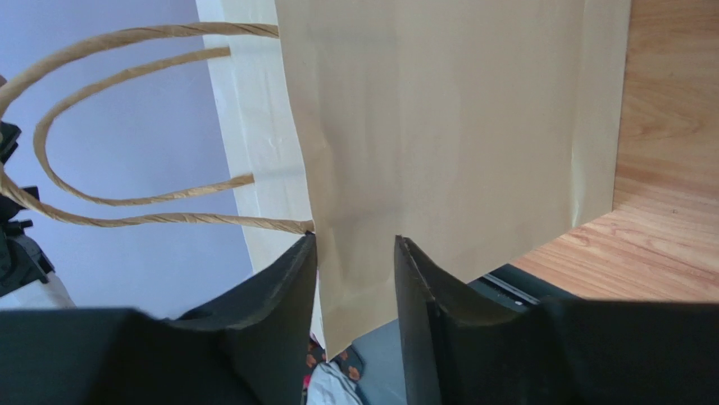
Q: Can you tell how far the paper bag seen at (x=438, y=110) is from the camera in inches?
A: 7.4 inches
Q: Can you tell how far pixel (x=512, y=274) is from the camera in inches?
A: 15.8 inches
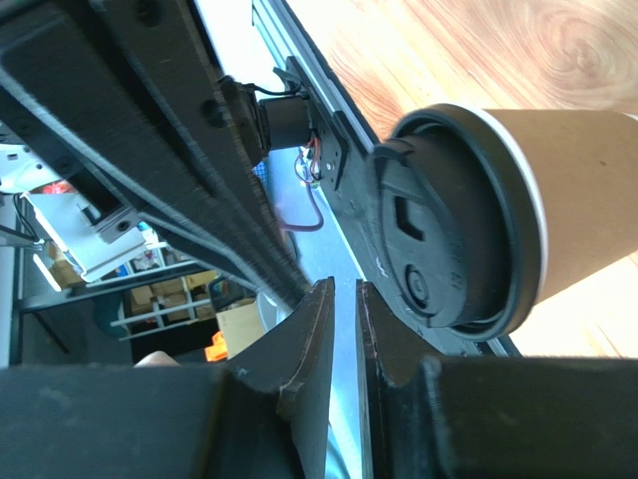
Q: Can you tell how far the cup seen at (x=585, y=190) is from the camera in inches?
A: 5.2 inches
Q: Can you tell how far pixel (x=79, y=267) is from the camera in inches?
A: 32.7 inches
